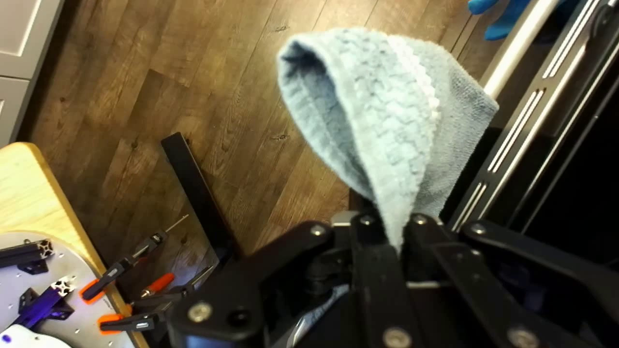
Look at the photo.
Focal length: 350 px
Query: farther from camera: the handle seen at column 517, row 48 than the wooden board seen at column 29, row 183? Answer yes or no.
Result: no
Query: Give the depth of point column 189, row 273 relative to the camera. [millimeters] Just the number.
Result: 1340
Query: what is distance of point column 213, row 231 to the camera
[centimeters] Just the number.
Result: 121.4
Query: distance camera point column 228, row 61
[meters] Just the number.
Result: 1.222
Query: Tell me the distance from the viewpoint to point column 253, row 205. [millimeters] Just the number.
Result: 1274
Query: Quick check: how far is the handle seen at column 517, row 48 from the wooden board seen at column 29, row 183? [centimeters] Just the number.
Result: 70.6
